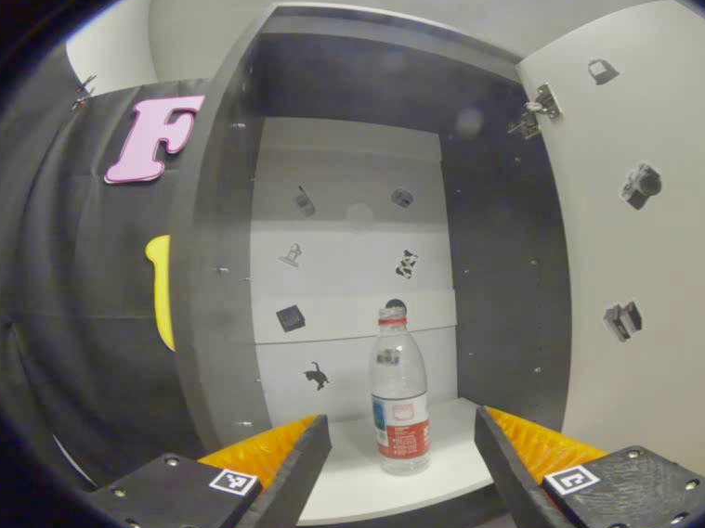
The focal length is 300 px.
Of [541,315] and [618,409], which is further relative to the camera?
[541,315]

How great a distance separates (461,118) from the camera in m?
0.465

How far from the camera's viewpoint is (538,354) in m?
0.320

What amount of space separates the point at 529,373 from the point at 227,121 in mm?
487

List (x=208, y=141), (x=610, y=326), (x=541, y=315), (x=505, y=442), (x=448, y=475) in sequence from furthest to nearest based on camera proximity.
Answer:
(x=541, y=315), (x=448, y=475), (x=610, y=326), (x=208, y=141), (x=505, y=442)

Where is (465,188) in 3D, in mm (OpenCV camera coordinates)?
(201, -156, 492)

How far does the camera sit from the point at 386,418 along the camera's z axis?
280mm

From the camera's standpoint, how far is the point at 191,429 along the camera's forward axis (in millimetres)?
474

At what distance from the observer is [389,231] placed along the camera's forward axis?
52.9cm

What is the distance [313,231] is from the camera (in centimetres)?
49.5

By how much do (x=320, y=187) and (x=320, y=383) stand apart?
382 mm

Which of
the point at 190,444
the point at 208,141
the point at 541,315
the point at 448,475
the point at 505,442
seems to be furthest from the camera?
the point at 190,444

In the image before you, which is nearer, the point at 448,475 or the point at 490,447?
the point at 490,447

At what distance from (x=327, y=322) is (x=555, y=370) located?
13.94 inches

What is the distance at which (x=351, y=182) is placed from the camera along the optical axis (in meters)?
0.523

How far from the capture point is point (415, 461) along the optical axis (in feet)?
0.893

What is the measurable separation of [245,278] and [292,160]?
0.822ft

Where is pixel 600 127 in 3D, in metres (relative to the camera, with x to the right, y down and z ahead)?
(0.259, -0.174, 0.204)

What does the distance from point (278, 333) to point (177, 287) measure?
326 millimetres

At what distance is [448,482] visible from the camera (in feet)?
0.771

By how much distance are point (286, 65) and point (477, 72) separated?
0.267m

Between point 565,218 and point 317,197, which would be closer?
point 565,218

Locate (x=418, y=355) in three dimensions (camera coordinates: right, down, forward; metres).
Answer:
(0.068, 0.113, 0.299)
